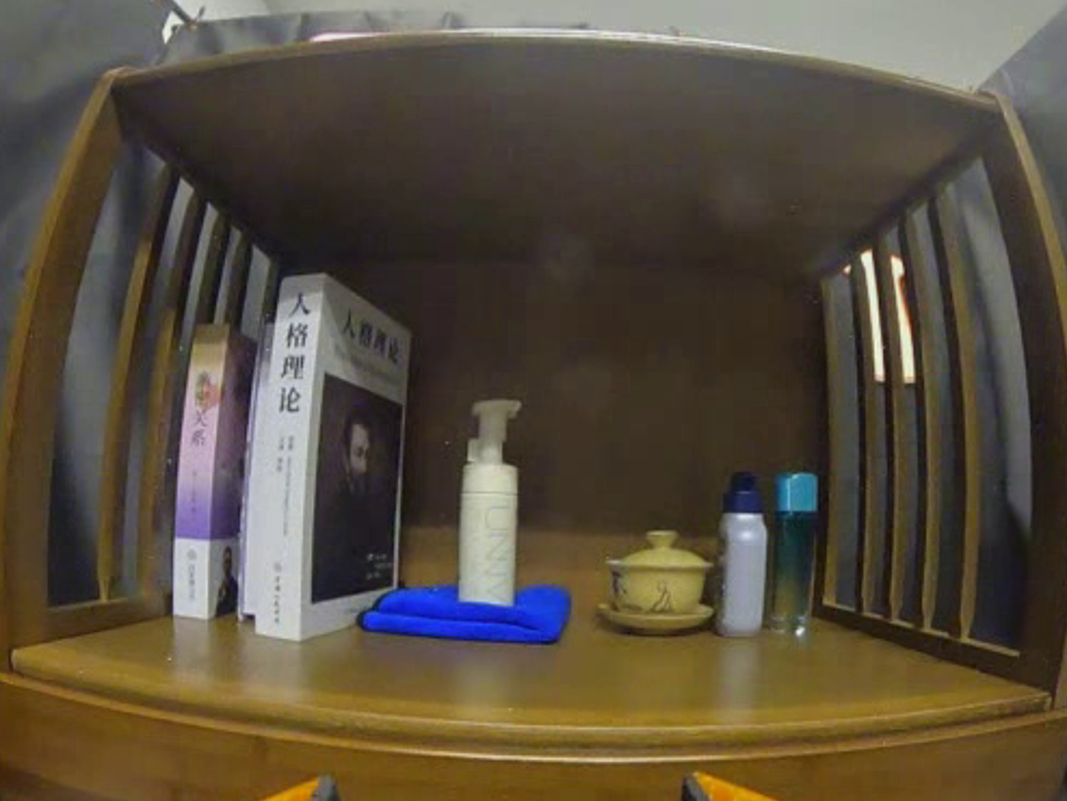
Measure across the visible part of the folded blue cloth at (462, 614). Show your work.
Physical size ≈ 14.0 cm
Endpoints: (364, 614), (568, 614)
Apparent size = 568 - 364 = 204 px
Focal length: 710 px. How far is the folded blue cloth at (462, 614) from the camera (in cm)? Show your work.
Distance from the camera = focal length · physical size / apparent size = 710 · 14.0 / 204 = 48.7 cm
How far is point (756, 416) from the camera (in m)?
0.632
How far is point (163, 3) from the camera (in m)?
1.094
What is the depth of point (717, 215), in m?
0.504
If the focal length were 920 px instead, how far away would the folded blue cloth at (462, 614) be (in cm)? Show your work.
Distance from the camera = focal length · physical size / apparent size = 920 · 14.0 / 204 = 63.1 cm
